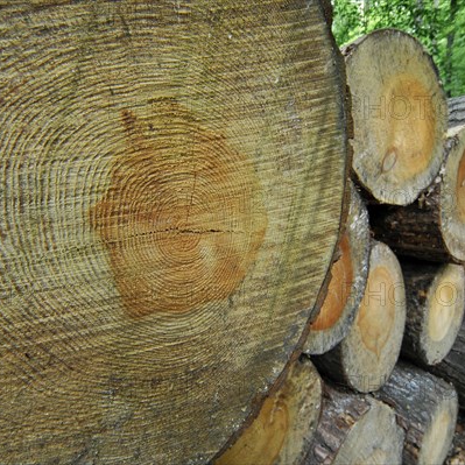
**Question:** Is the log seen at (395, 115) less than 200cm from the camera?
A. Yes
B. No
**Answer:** A.

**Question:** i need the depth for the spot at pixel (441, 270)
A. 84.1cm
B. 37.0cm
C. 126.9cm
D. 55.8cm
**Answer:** C.

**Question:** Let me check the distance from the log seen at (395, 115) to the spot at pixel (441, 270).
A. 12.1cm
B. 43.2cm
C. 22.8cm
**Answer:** B.

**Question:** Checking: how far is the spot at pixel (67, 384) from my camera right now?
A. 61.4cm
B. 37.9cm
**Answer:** A.

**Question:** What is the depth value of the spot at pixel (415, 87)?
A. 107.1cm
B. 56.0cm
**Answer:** A.

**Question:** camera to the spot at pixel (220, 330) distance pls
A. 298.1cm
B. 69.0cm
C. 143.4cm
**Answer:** B.

